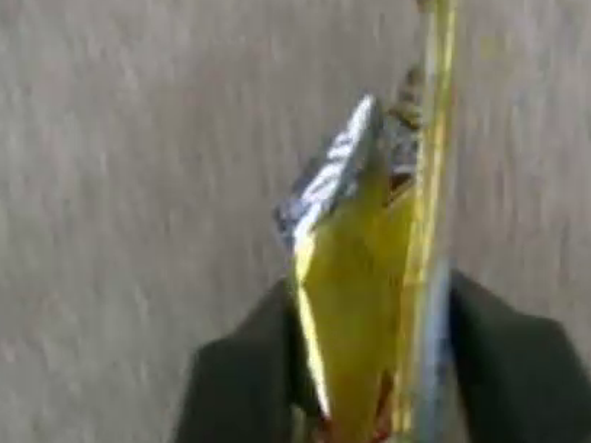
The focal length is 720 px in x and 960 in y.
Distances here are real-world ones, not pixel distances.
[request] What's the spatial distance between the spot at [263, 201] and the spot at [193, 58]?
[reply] About 2.9cm apart.
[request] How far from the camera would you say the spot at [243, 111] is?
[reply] Roughly 15.5cm from the viewpoint.
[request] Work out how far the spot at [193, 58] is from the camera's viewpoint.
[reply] Approximately 15.9cm.
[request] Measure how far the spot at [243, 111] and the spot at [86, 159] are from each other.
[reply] Estimated: 3.4cm.
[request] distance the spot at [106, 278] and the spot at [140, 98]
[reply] Just about 3.1cm.
